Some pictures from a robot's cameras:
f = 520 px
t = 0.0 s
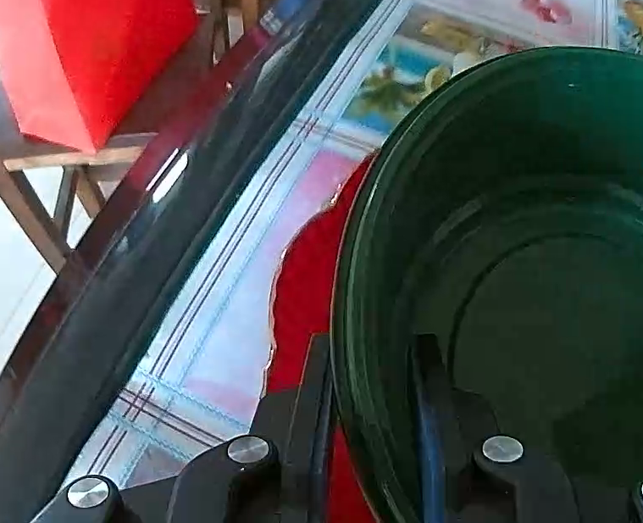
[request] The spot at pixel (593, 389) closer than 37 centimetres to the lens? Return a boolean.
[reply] True
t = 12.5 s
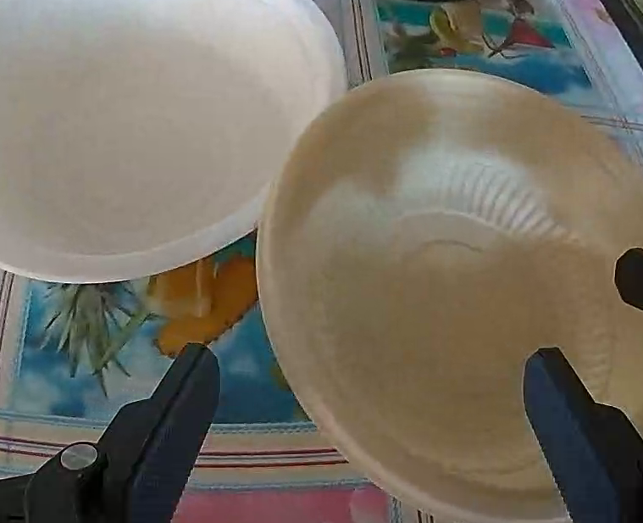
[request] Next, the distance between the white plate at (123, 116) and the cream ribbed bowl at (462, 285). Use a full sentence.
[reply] The real-world distance between the white plate at (123, 116) and the cream ribbed bowl at (462, 285) is approximately 14.8 centimetres.
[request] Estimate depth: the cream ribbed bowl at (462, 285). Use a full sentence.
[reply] The camera sees the cream ribbed bowl at (462, 285) at a depth of 18.0 centimetres.
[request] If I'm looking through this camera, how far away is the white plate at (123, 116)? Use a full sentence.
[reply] Along the camera's viewing axis, the white plate at (123, 116) is 19.7 centimetres out.
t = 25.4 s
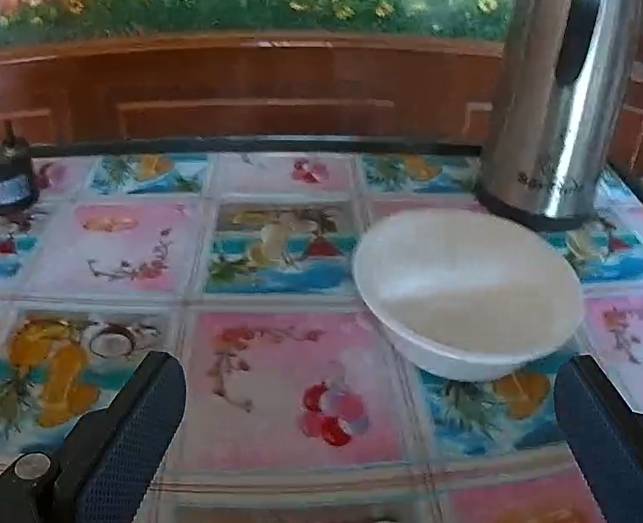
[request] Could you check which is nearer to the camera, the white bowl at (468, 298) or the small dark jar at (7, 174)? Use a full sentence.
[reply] Of the white bowl at (468, 298) and the small dark jar at (7, 174), nearest the camera position is the white bowl.
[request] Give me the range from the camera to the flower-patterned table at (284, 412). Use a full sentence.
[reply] The depth at the flower-patterned table at (284, 412) is 29.8 centimetres.
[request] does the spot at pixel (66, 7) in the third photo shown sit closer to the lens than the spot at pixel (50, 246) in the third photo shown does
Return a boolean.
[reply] False
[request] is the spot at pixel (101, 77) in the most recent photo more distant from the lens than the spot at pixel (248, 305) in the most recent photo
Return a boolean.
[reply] True
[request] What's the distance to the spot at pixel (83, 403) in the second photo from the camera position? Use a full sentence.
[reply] The spot at pixel (83, 403) in the second photo has a depth from the camera of 15.5 centimetres.
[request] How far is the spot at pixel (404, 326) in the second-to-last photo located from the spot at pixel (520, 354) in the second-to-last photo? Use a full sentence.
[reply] Going straight from the spot at pixel (404, 326) in the second-to-last photo to the spot at pixel (520, 354) in the second-to-last photo covers 4.4 centimetres.
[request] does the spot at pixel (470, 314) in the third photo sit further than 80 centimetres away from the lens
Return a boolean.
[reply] False
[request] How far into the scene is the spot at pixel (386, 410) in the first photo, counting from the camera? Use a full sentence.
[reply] The spot at pixel (386, 410) in the first photo lies at roughly 9.8 centimetres from the camera.
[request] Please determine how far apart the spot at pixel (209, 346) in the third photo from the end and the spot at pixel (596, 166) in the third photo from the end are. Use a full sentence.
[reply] The distance from the spot at pixel (209, 346) in the third photo from the end to the spot at pixel (596, 166) in the third photo from the end is 15.3 centimetres.
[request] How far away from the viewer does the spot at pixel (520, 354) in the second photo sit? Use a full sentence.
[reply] The camera sees the spot at pixel (520, 354) in the second photo at a depth of 17.2 centimetres.
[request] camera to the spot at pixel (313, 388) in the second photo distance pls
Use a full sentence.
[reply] In camera coordinates, the spot at pixel (313, 388) in the second photo has a depth of 11.4 centimetres.
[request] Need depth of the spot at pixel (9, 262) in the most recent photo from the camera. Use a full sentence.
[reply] The depth at the spot at pixel (9, 262) in the most recent photo is 39.6 centimetres.
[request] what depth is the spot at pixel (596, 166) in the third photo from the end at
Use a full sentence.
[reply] From the lens, the spot at pixel (596, 166) in the third photo from the end is about 16.5 centimetres away.
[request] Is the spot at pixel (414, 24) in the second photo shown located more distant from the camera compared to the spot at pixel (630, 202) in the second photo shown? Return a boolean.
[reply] True
